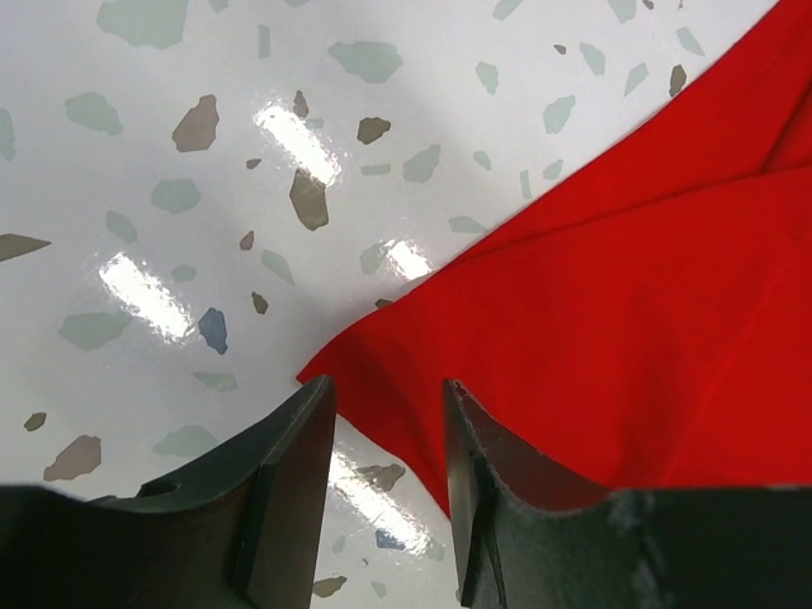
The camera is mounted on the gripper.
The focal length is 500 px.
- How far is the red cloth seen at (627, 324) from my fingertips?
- Looks like 10.9 centimetres.
